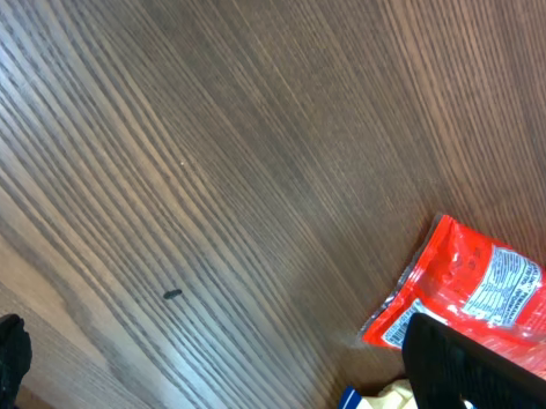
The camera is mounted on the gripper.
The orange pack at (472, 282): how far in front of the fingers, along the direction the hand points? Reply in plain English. Looking down the gripper's axis, the fingertips are behind the orange pack at (472, 282) by 4.8 inches.
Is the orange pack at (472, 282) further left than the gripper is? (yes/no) No.
